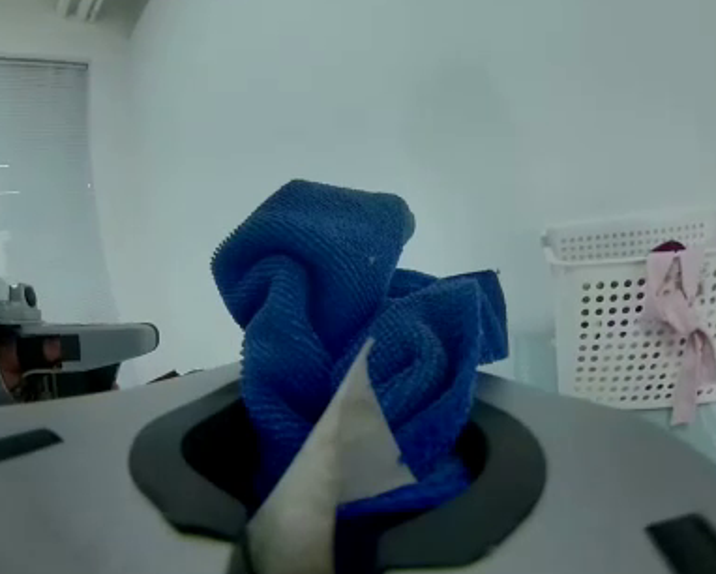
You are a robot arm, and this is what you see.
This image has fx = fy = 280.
Question: Of the two, point (x=162, y=359) and the cloth located at (x=342, y=306), which is closest to the camera?
Answer: the cloth located at (x=342, y=306)

Question: Of the two, point (x=248, y=171) and point (x=463, y=209), which is closest to the camera?
Answer: point (x=463, y=209)

Question: Of the two, point (x=147, y=314) and point (x=246, y=299), which is closest to the camera?
Answer: point (x=246, y=299)

